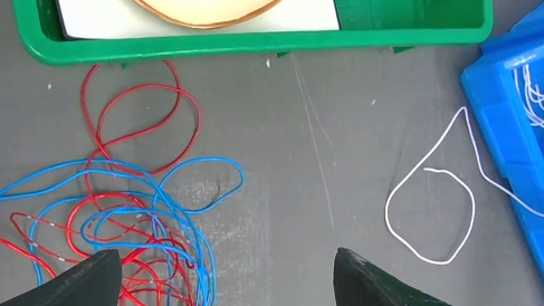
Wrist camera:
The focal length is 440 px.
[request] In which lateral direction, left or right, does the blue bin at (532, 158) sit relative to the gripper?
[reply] right
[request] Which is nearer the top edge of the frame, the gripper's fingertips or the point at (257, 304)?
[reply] the gripper's fingertips
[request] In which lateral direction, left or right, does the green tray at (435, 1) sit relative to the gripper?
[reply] right
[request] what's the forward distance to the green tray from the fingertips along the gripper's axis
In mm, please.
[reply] 319 mm
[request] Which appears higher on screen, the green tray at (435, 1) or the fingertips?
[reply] the green tray at (435, 1)
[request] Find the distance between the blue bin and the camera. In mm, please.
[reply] 413 mm
